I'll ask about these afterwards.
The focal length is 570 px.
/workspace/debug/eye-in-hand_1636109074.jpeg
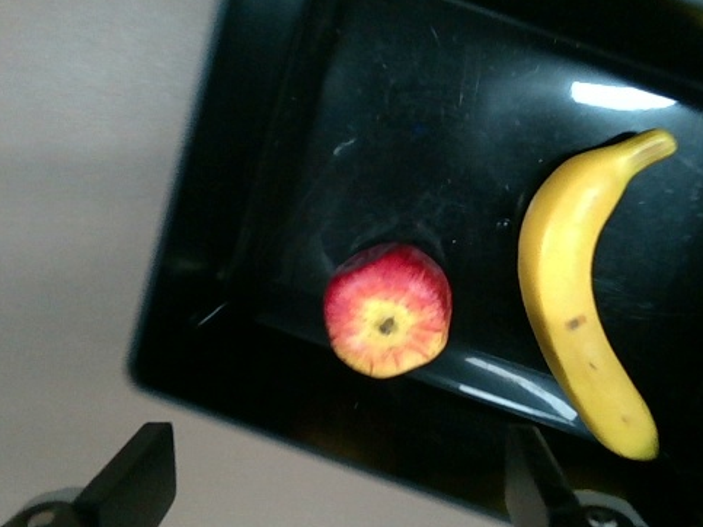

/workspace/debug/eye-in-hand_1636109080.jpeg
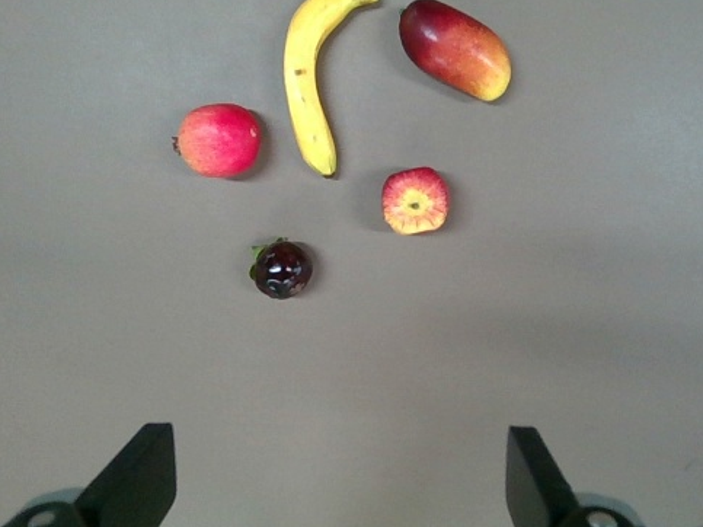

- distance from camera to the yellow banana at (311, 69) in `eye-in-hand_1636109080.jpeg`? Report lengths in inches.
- 21.6 inches
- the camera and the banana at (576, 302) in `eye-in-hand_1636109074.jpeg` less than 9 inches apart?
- nope
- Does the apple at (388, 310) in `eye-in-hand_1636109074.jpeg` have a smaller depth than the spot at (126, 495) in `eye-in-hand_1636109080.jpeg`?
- nope
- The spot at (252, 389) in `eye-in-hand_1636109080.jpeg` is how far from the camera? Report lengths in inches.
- 26.0 inches
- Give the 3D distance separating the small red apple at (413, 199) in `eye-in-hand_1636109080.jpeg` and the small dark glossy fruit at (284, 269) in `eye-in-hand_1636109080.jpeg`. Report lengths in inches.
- 5.9 inches
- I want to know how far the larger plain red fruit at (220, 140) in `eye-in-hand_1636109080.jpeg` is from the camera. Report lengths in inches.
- 21.2 inches
